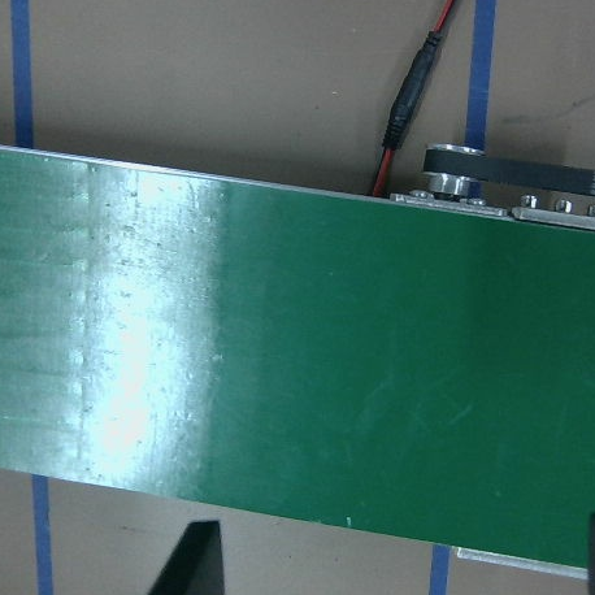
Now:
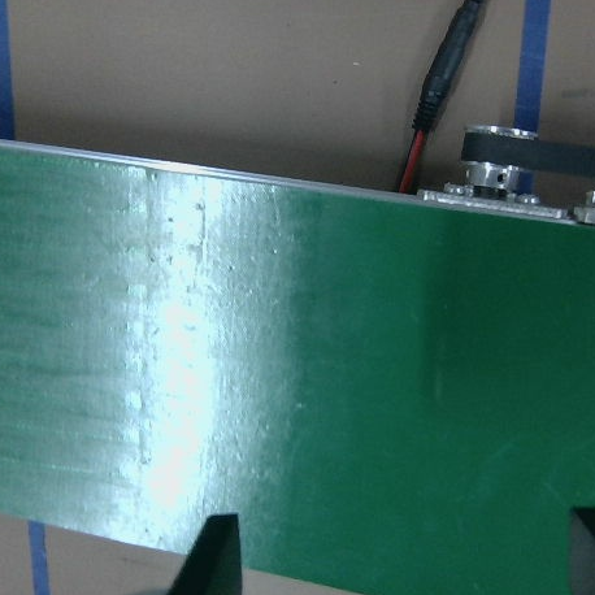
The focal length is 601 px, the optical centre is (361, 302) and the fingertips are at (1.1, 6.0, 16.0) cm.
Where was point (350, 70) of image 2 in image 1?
[329, 98]
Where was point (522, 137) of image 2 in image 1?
[472, 153]
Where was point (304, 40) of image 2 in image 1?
[291, 72]
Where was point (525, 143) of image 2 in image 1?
[474, 158]
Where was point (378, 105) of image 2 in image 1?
[353, 127]
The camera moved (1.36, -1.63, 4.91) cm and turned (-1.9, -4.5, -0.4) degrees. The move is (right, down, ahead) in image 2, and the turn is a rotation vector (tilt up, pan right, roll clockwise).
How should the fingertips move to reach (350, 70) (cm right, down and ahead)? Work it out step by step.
Match in image 1: (329, 98)
Lens distortion: small
Corrected for the turn = (329, 98) rotated by (1.9, 4.5, 0.4) degrees = (378, 76)
Parallax in x = 378 - 350 = 28 px
Pixels from centre = 378 - 361 = 17 px
Depth = (focal length * move right - pixels from centre * move ahead) / parallax = (601 * 1.36 - 17 * 4.91) / 28 = (817.36 - 83.47) / 28 = 733.89 / 28 = 26.2 cm
Right of the camera = (x - centre x) * depth / focal length = (350 - 361) * 26.2 / 601 = -0.5 cm
Down from the camera = (y - centre y) * depth / focal length = (70 - 302) * 26.2 / 601 = -10.1 cm
From the fingertips = (right, down, depth) - fingertips = (-0.5, -10.1, 26.2) - (1.1, 6.0, 16.0) = (-1.6, -16.1, 10.2) cm
Between the fingers? no
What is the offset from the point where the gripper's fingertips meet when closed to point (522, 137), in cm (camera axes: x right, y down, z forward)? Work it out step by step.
Match in image 1: (472, 153)
Lens distortion: small
Corrected for the turn = (472, 153) rotated by (1.9, 4.5, 0.4) degrees = (524, 130)
Parallax in y = 130 - 137 = -7 px, too small to triangulate
Depth by eye ~ 21.2 cm
Right of the camera = (x - centre x) * depth / focal length = (522 - 361) * 21.2 / 601 = 5.7 cm
Down from the camera = (y - centre y) * depth / focal length = (137 - 302) * 21.2 / 601 = -5.8 cm
From the fingertips = (right, down, depth) - fingertips = (5.7, -5.8, 21.2) - (1.1, 6.0, 16.0) = (4.6, -11.8, 5.2) cm
Between the fingers? no
